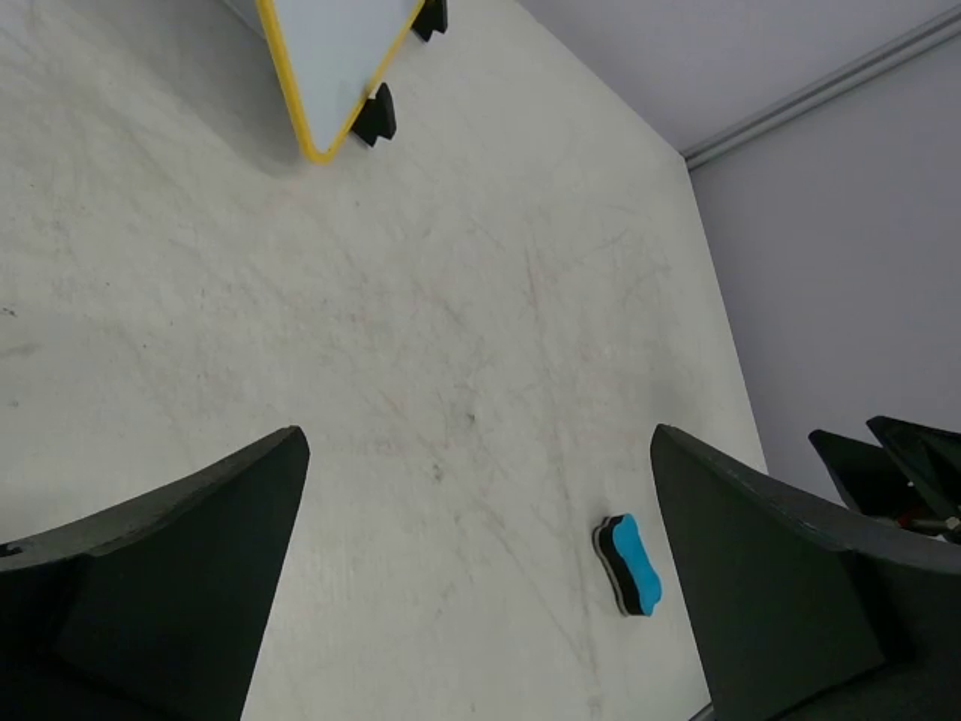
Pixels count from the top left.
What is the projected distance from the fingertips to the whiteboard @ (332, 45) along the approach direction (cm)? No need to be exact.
24 cm more.

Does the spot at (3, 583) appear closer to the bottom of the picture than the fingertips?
Yes.

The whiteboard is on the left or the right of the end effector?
Should be left.

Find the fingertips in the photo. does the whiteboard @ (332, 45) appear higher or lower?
The whiteboard @ (332, 45) is higher in the photo.

